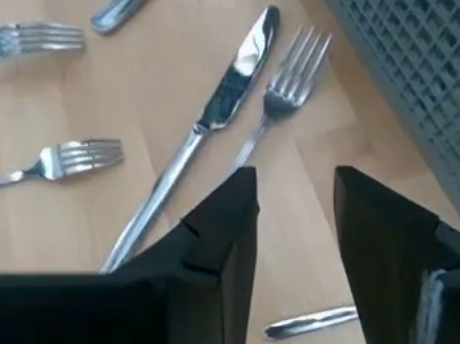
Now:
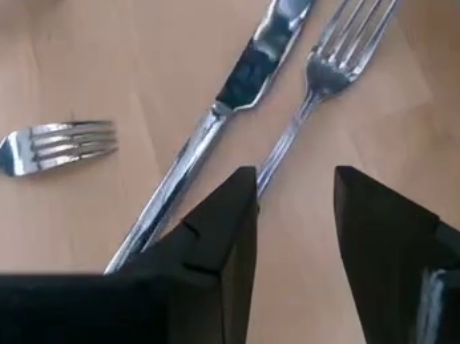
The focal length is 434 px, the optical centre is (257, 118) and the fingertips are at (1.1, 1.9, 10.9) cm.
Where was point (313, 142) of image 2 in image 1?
[268, 154]
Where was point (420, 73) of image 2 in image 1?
[347, 100]
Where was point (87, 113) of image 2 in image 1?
[101, 135]
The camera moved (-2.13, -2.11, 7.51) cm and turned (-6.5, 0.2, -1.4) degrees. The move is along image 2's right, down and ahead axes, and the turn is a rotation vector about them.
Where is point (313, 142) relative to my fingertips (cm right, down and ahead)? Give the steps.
In image 1: (268, 154)
Lens distortion: small
Without the rotation = (268, 154) rotated by (6.5, -0.2, 1.4) degrees = (266, 105)
Parallax in x = 266 − 313 = -47 px
Pixels from centre = 266 − 257 = 9 px
Depth = (focal length × move right − pixels from centre × move ahead) / parallax = (434 × (-2.13) − 9 × 7.51) / (-47) = (-924.42 − 67.59) / (-47) = -992.01 / (-47) = 21.1 cm
Right of the camera = (x − centre x) × depth / focal length = (313 − 257) × 21.1 / 434 = 2.7 cm
Down from the camera = (y − centre y) × depth / focal length = (142 − 118) × 21.1 / 434 = 1.2 cm
From the fingertips = (right, down, depth) − fingertips = (2.7, 1.2, 21.1) − (1.1, 1.9, 10.9) = (1.6, -0.7, 10.2) cm
Would the fingertips close on that exact spot? no
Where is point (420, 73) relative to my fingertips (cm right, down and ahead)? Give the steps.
In image 1: (347, 100)
Lens distortion: small
Without the rotation = (347, 100) rotated by (6.5, -0.2, 1.4) degrees = (347, 52)
Parallax in x = 347 − 420 = -73 px
Pixels from centre = 347 − 257 = 90 px
Depth = (focal length × move right − pixels from centre × move ahead) / parallax = (434 × (-2.13) − 90 × 7.51) / (-73) = (-924.42 − 675.9) / (-73) = -1600.32 / (-73) = 21.9 cm
Right of the camera = (x − centre x) × depth / focal length = (420 − 257) × 21.9 / 434 = 8.2 cm
Down from the camera = (y − centre y) × depth / focal length = (73 − 118) × 21.9 / 434 = -2.3 cm
From the fingertips = (right, down, depth) − fingertips = (8.2, -2.3, 21.9) − (1.1, 1.9, 10.9) = (7.1, -4.2, 11.0) cm
Would the fingertips close on that exact spot? no
